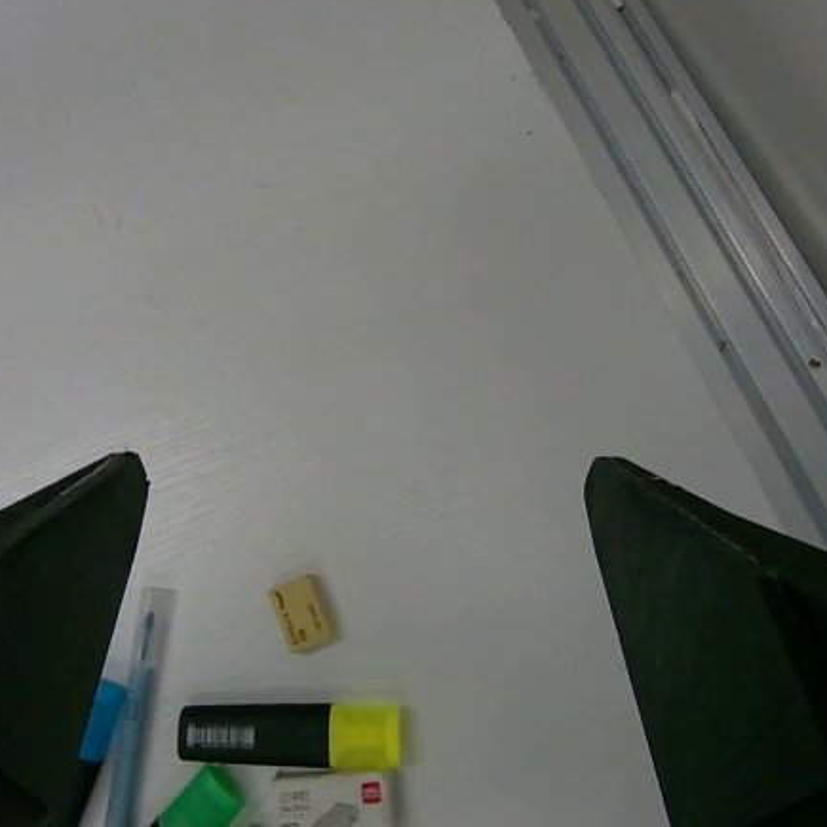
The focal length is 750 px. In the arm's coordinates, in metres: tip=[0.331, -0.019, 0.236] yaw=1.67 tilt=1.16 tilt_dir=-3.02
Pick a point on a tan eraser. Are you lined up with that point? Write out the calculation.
Tan eraser: at (301, 613)
Where the gripper would land if lowered straight down: (400, 549)
Gap right in the picture ≈ -0.048 m
Gap up in the picture ≈ -0.030 m
Picture right, in the arm's axes = (cos(yaw), sin(yaw)) = (cos(1.67), sin(1.67)) = (-0.099, 0.995)
Picture up, in the arm's axes = (-sin(yaw), cos(yaw)) = (-0.995, -0.099)
Move = gap right × picture right + gap up × picture up = -0.048 × (-0.099, 0.995) + (-0.030) × (-0.995, -0.099) = (0.035, -0.045) m
Goal = tip + move = (0.331, -0.019) + (0.035, -0.045) = (0.366, -0.064) m
Length of the move = √(0.035² + (-0.045)²) = 0.057 m
Lined up (within 0.02 m)? 0.057 ≥ 0.02, so no
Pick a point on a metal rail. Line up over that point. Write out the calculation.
Metal rail: at (710, 276)
Where the gripper would land if lowered straight down: (400, 549)
Gap right in the picture ≈ 0.178 m
Gap up in the picture ≈ 0.148 m
Picture right, in the arm's axes = (cos(yaw), sin(yaw)) = (cos(1.67), sin(1.67)) = (-0.099, 0.995)
Picture up, in the arm's axes = (-sin(yaw), cos(yaw)) = (-0.995, -0.099)
Move = gap right × picture right + gap up × picture up = 0.178 × (-0.099, 0.995) + 0.148 × (-0.995, -0.099) = (-0.165, 0.162) m
Goal = tip + move = (0.331, -0.019) + (-0.165, 0.162) = (0.166, 0.143) m
Length of the move = √((-0.165)² + 0.162²) = 0.231 m
Lined up to begin with (within 0.02 m)? 0.231 ≥ 0.02, so no
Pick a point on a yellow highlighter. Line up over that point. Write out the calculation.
Yellow highlighter: at (291, 734)
Where the gripper would land if lowered straight down: (400, 549)
Gap right in the picture ≈ -0.051 m
Gap up in the picture ≈ -0.083 m
Picture right, in the arm's axes = (cos(yaw), sin(yaw)) = (cos(1.67), sin(1.67)) = (-0.099, 0.995)
Picture up, in the arm's axes = (-sin(yaw), cos(yaw)) = (-0.995, -0.099)
Move = gap right × picture right + gap up × picture up = -0.051 × (-0.099, 0.995) + (-0.083) × (-0.995, -0.099) = (0.088, -0.043) m
Goal = tip + move = (0.331, -0.019) + (0.088, -0.043) = (0.419, -0.062) m
Length of the move = √(0.088² + (-0.043)²) = 0.098 m
Lined up to begin with (within 0.02 m)? 0.098 ≥ 0.02, so no
